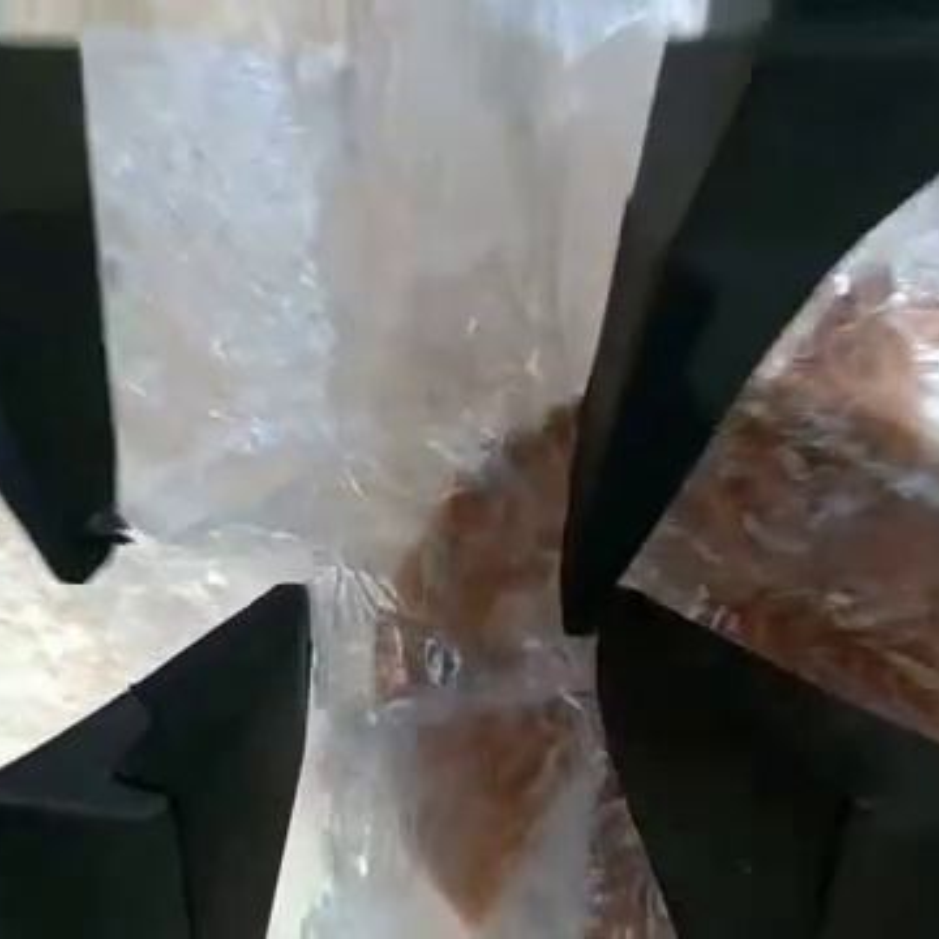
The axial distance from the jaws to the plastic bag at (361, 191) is 0.137 meters.
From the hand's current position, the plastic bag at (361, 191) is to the left.
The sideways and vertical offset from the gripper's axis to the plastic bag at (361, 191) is 0.016 meters to the left and 0.050 meters up.
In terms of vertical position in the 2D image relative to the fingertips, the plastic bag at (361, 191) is further up.
